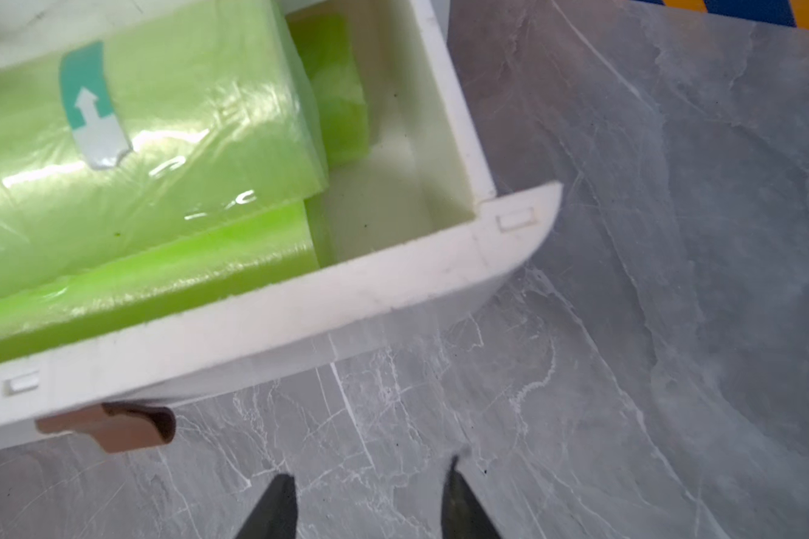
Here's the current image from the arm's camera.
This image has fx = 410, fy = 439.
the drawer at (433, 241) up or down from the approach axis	Up.
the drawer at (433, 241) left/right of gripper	Right.
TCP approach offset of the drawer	28 mm.
